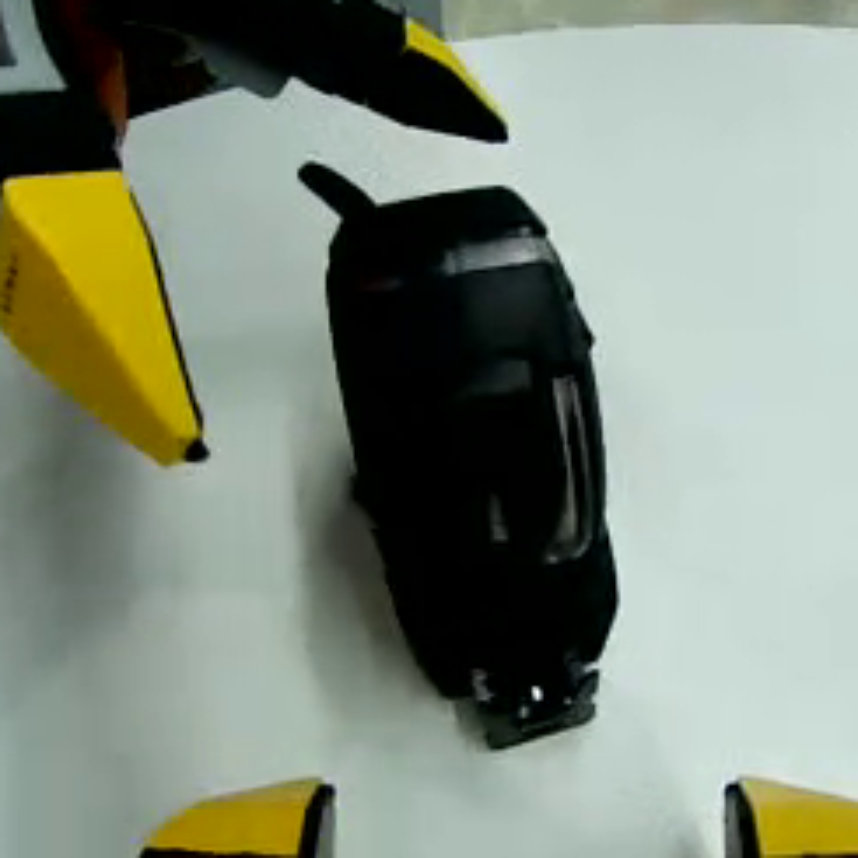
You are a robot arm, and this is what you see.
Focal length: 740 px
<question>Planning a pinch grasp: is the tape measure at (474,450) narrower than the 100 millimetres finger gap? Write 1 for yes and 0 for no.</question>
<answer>1</answer>
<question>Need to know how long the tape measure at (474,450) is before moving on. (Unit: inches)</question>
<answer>4.5 inches</answer>
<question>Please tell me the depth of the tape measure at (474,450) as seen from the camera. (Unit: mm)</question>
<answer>126 millimetres</answer>
